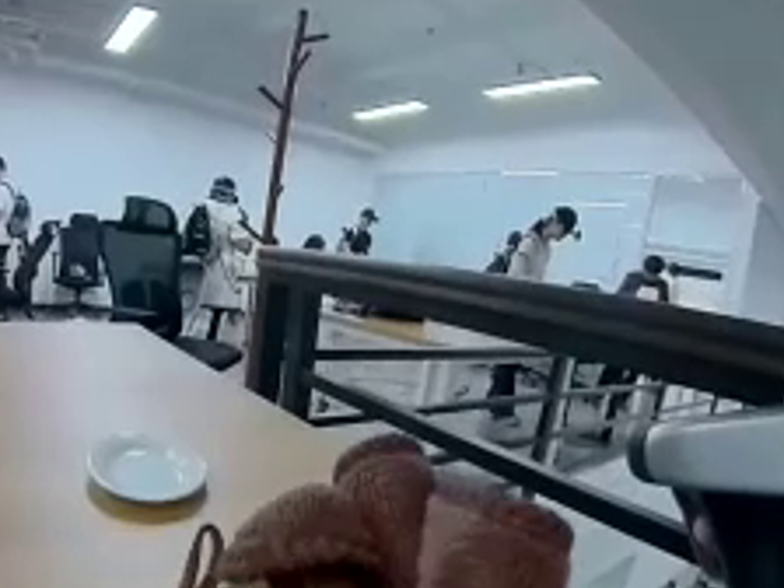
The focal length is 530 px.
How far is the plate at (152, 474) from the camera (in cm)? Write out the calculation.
True size: about 12.5 cm
Edge pixels: (85, 472), (208, 472)
Size in the image = 208 - 85 = 123 px
Distance = focal length * true size / size in the image = 530 * 12.5 / 123 = 53.9 cm
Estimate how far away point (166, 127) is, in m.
5.11
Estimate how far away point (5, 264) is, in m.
3.75
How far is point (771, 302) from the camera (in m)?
4.24
